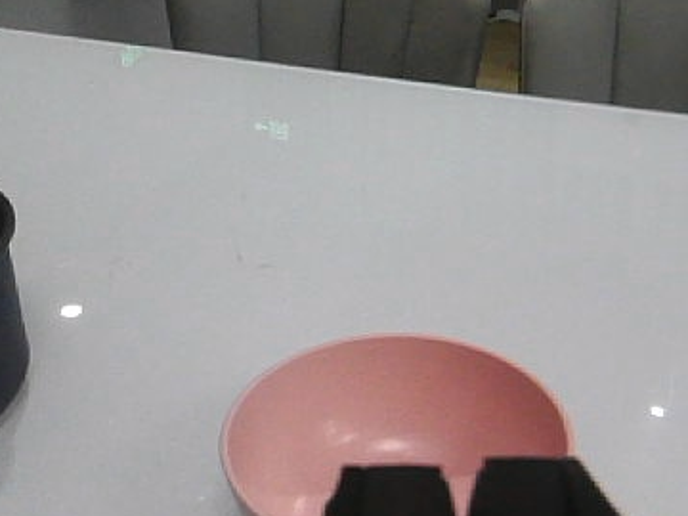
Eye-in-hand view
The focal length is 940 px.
Tell me how far into the scene the surface at column 476, row 150 sits, measured from the camera.
A. 47.3 cm
B. 77.0 cm
B
The surface at column 153, row 329 or the surface at column 646, row 180, which one's closer?
A. the surface at column 646, row 180
B. the surface at column 153, row 329
B
which of the surface at column 442, row 453 and the surface at column 591, row 88 does the camera see from farther away
A. the surface at column 591, row 88
B. the surface at column 442, row 453
A
How much distance separates the camera from the surface at column 201, row 226?
A. 31.9 cm
B. 64.6 cm
C. 130.7 cm
D. 15.8 cm
B
Using depth, how far is the surface at column 455, row 62 from the surface at column 201, row 226?
A. 140.0 cm
B. 38.8 cm
C. 73.7 cm
D. 266.0 cm
C
Need depth of the surface at column 455, row 62 from the camera.
A. 80.1 cm
B. 337.0 cm
C. 208.7 cm
D. 129.3 cm
D
